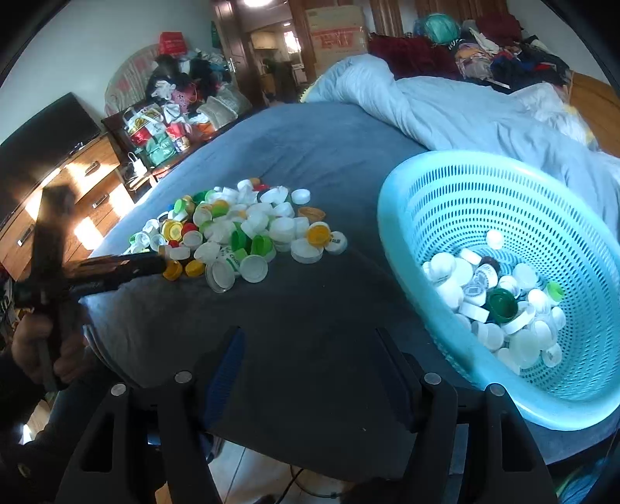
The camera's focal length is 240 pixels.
- Distance of pixel [211, 420] from the lens?
- 6.3 cm
- How much distance separates the camera from pixel [327, 146]?
- 56.3 cm
- What's nearer the camera in this picture, pixel [319, 415] or pixel [469, 176]?
- pixel [319, 415]
- What's the distance to pixel [356, 295] from the camera position?
- 24.8 cm
- What's the distance to pixel [319, 118] from the camera position?
- 79.4 cm
- depth from camera for pixel [467, 183]
- 25.7 cm
